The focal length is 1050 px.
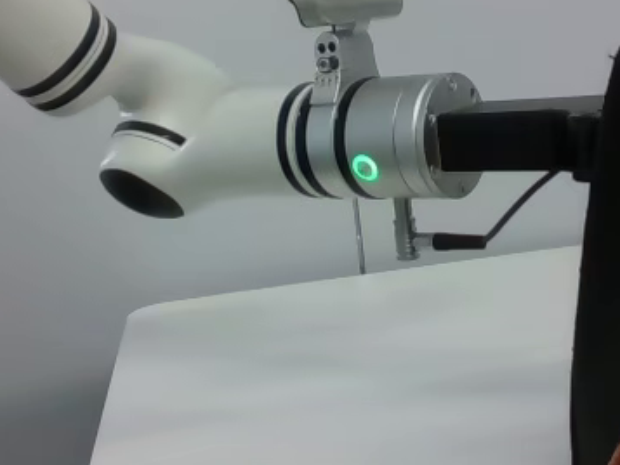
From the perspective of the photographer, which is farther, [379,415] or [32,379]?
[32,379]

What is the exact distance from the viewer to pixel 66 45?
0.53m

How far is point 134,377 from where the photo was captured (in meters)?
0.73

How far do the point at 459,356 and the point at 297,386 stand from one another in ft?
0.36

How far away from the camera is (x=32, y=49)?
525mm

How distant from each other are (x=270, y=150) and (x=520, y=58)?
0.37m

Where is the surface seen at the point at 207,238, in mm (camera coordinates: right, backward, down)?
(-84, -864, 5)

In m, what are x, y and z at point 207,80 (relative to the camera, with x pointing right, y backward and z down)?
(-0.057, -0.582, -0.085)

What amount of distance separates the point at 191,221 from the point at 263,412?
0.812 feet

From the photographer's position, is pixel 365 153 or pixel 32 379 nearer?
pixel 365 153

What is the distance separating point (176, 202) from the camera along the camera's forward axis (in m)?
0.59

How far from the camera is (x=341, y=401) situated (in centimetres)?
65.4

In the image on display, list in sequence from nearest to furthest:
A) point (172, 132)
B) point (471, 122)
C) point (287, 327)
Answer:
point (471, 122)
point (172, 132)
point (287, 327)

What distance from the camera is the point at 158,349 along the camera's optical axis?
774 millimetres

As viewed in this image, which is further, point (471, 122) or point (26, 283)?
point (26, 283)

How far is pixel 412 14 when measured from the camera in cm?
83.5

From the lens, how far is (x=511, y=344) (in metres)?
0.71

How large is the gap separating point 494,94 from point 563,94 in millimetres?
58

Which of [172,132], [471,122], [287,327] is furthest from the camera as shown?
[287,327]

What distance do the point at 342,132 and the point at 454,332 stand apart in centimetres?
26.9

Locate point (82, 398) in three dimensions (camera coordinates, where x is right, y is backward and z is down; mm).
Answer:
(-188, -890, 137)

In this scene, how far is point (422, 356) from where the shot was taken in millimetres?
707

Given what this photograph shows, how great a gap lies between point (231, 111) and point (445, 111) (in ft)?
0.43
